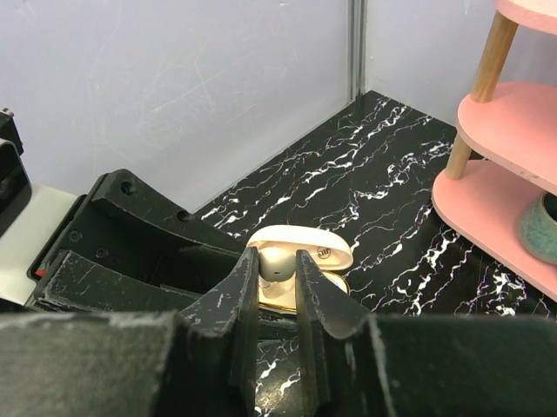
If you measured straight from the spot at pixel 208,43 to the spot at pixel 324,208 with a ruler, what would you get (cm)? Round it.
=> approximately 36 cm
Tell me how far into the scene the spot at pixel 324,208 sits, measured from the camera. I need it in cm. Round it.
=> approximately 67 cm
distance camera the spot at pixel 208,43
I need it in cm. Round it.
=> approximately 58 cm
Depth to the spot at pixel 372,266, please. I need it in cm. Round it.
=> approximately 58 cm
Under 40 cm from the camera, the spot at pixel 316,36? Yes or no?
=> no
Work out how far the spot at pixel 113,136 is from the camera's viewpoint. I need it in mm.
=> approximately 562 mm
